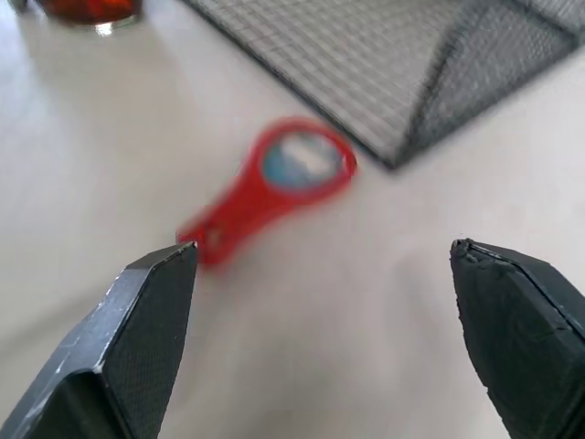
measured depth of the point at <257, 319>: 4.2 inches
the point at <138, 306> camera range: 2.6 inches
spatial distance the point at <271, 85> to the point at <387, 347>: 5.3 inches
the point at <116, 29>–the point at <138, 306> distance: 7.1 inches
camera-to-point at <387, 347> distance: 4.2 inches
